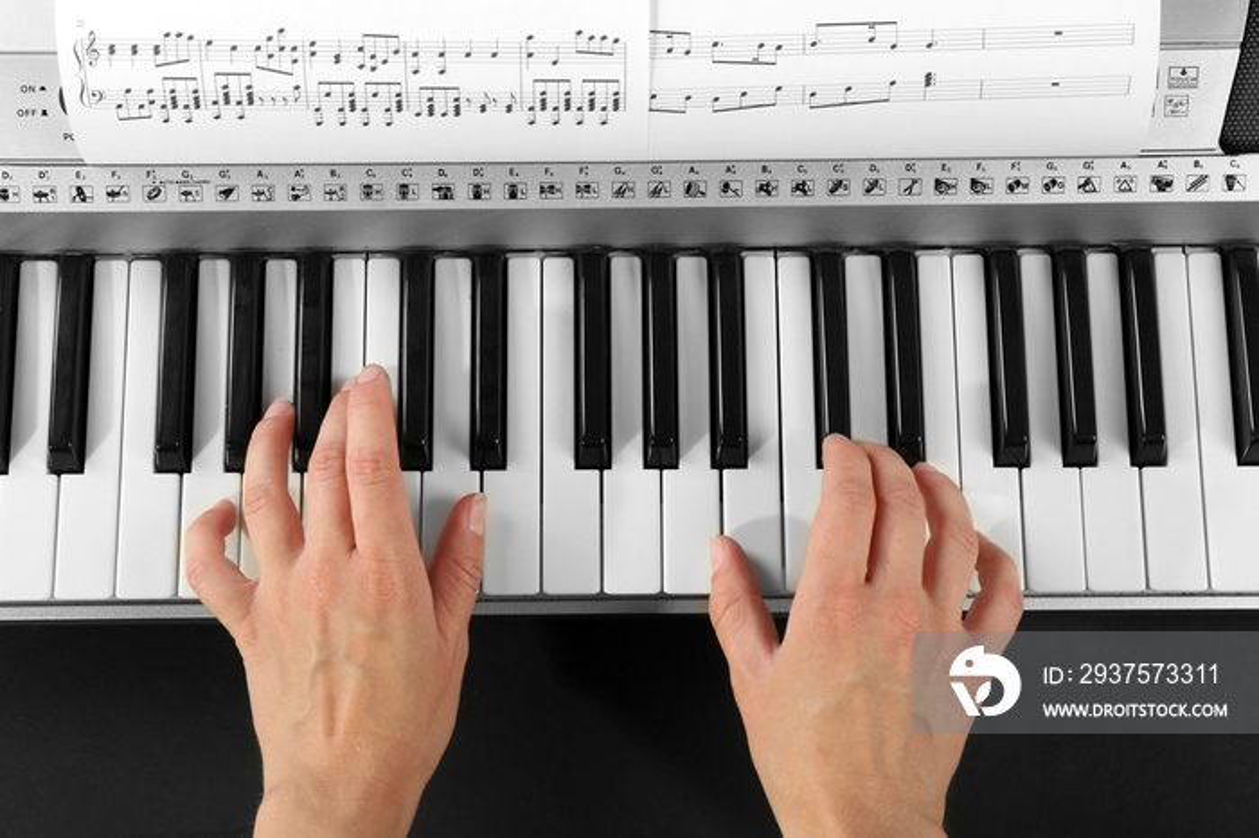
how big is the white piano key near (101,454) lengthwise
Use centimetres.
~13.3 centimetres.
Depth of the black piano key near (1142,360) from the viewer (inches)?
~21.5 inches.
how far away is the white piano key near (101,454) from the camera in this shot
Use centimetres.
~54.2 centimetres.
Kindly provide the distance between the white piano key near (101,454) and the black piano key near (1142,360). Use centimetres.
~41.2 centimetres.
